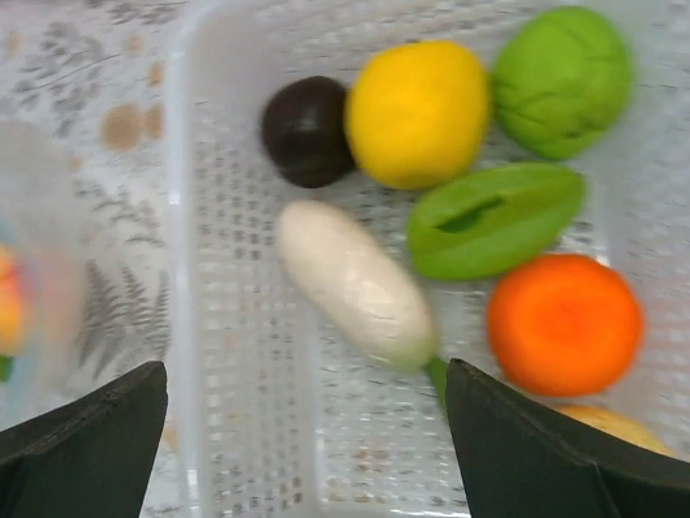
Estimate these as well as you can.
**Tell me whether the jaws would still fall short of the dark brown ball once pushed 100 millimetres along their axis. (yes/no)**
Yes.

